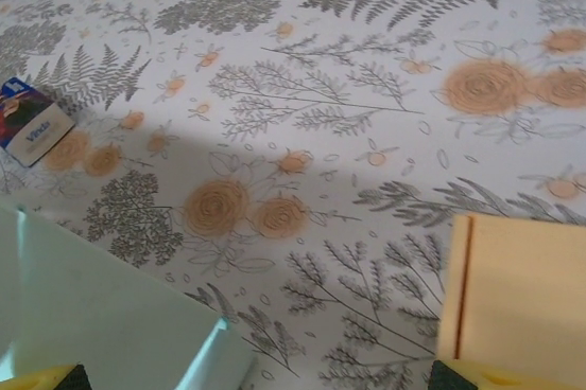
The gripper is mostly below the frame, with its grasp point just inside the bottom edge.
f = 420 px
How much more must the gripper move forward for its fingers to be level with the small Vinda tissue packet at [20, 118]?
24.4 centimeters or so.
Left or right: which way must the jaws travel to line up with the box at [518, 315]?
right
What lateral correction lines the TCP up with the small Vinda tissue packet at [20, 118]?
17.5 centimeters to the left, approximately.
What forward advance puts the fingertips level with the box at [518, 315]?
4.2 centimeters forward.
